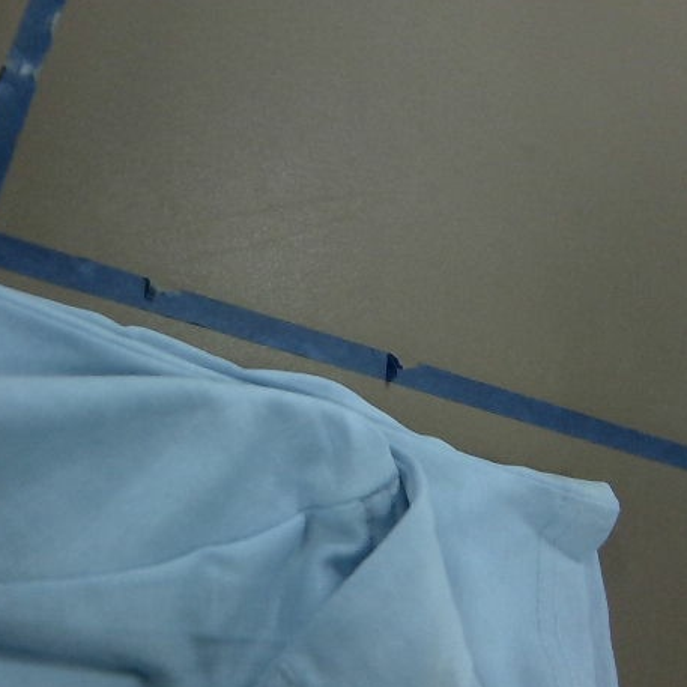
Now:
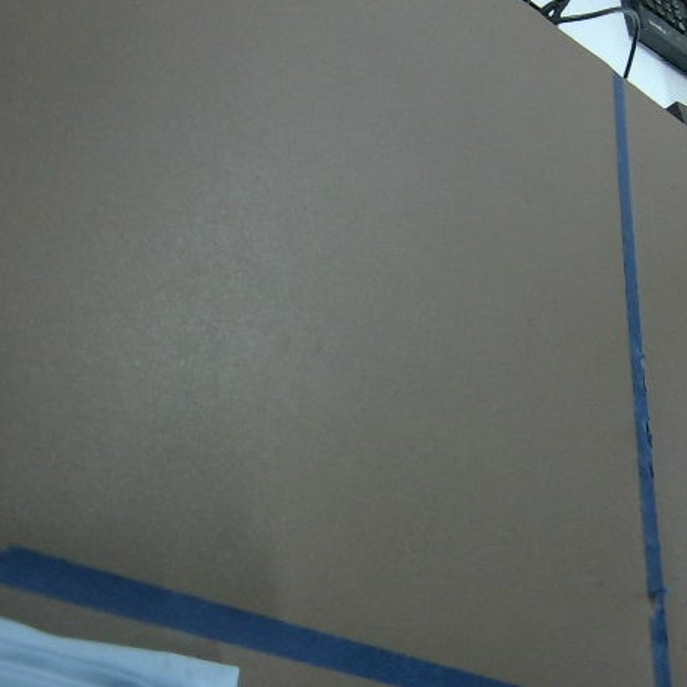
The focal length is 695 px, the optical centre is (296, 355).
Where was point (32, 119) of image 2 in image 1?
[332, 35]
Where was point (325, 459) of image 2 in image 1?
[605, 299]
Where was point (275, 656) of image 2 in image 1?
[612, 449]
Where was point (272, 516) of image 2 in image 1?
[581, 343]
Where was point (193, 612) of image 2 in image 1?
[548, 415]
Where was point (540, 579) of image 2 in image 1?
out of view
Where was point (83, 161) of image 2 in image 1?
[375, 67]
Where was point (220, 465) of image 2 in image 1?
[535, 304]
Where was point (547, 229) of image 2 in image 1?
out of view
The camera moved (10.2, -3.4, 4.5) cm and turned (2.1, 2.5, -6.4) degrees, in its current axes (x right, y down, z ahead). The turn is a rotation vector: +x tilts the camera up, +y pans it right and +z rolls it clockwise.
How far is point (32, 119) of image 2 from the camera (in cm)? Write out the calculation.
Same point in image 1: (332, 35)
Lens distortion: small
Corrected for the turn = (332, 35) rotated by (-2.1, -2.5, 6.4) degrees = (335, 70)
Shift in x = 335 − 32 = 303 px
Pixels from centre = 335 − 296 = 39 px
Depth = (focal length × move right − pixels from centre × move ahead) / shift = (695 × 10.2 − 39 × 4.5) / 303 = (7089 − 175.5) / 303 = 6913.5 / 303 = 22.8 cm
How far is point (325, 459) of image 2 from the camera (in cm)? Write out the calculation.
Same point in image 1: (605, 299)
Lens distortion: small
Corrected for the turn = (605, 299) rotated by (-2.1, -2.5, 6.4) degrees = (572, 358)
Shift in x = 572 − 325 = 247 px
Pixels from centre = 572 − 296 = 276 px
Depth = (focal length × move right − pixels from centre × move ahead) / shift = (695 × 10.2 − 276 × 4.5) / 247 = (7089 − 1242) / 247 = 5847 / 247 = 23.7 cm
